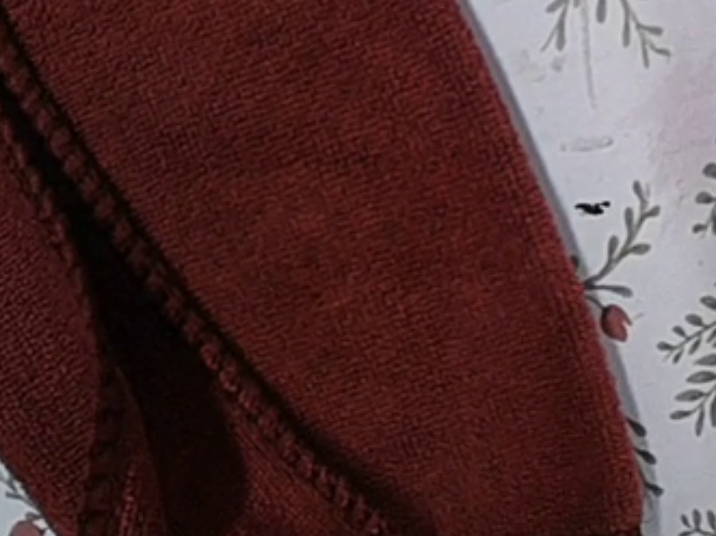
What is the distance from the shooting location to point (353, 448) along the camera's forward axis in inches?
4.72

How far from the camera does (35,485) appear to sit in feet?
0.381

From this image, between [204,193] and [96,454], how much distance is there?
0.045 metres

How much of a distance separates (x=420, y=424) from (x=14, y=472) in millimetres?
72

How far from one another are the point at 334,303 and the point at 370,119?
30 mm

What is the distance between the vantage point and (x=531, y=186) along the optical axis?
0.115m

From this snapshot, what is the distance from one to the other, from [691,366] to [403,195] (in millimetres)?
61

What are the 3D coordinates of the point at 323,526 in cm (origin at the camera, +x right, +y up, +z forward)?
(-0.5, -4.3, 11.8)

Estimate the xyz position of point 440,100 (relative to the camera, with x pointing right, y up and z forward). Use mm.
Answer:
(13, 27, 115)

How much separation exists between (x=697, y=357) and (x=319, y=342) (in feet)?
0.223

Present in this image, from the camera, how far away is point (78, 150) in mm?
115

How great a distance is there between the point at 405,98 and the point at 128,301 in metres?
0.056

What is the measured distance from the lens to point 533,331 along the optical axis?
0.384ft

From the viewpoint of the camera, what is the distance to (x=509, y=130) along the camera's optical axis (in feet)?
0.378

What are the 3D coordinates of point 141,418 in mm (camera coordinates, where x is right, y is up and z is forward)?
(-36, -25, 116)

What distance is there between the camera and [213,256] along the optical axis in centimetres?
11.8

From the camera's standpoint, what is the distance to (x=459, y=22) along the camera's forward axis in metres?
0.114

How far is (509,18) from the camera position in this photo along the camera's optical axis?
11.9 cm
